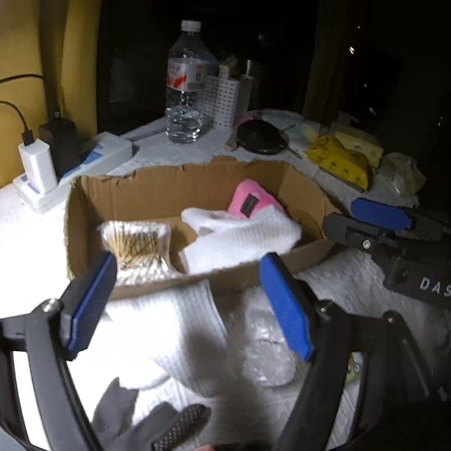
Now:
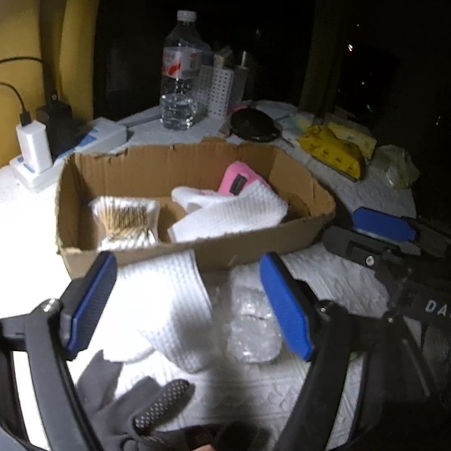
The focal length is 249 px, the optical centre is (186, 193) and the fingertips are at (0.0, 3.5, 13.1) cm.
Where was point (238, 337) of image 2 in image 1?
[254, 363]
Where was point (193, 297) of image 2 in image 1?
[207, 322]
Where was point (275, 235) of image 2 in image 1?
[288, 258]
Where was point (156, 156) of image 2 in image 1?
[165, 177]
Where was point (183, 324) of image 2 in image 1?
[197, 349]
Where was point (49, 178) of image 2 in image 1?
[54, 198]
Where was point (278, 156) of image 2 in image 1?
[288, 172]
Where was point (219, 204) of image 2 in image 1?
[232, 229]
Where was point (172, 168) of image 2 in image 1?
[181, 188]
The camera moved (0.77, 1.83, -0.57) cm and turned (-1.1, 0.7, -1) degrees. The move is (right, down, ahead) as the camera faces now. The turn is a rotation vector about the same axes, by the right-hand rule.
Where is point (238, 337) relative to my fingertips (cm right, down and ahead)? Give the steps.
Match in image 1: (254, 363)
Lens distortion: too large to triangulate
Estimated depth ≈ 14.9 cm
Right of the camera ≈ 3.6 cm
Down from the camera ≈ 10.1 cm
Offset = (right, down, depth) − fingertips = (3.6, 10.1, 14.9) − (0.0, 3.5, 13.1) = (3.6, 6.6, 1.8) cm
Is that point where the fingertips would close? no
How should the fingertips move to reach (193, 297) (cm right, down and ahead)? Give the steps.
Match in image 1: (207, 322)
Lens distortion: too large to triangulate
Estimated depth ≈ 16.4 cm
Right of the camera ≈ 0.5 cm
Down from the camera ≈ 7.3 cm
Offset = (right, down, depth) − fingertips = (0.5, 7.3, 16.4) − (0.0, 3.5, 13.1) = (0.5, 3.8, 3.3) cm
Is that point where the fingertips would close? no
